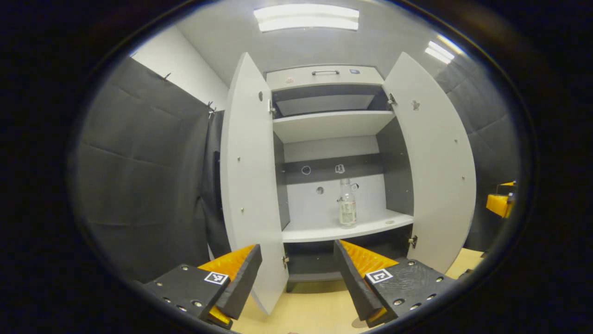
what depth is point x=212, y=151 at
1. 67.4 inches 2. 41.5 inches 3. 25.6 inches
2.
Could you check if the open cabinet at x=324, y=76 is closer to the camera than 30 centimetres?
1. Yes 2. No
2.
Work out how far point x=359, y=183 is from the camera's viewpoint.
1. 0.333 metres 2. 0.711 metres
2.
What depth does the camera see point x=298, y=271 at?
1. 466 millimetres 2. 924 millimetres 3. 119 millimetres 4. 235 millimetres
1.
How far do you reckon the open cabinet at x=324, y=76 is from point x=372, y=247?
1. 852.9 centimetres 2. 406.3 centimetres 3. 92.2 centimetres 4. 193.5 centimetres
3.
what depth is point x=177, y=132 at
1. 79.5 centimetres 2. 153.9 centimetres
1.
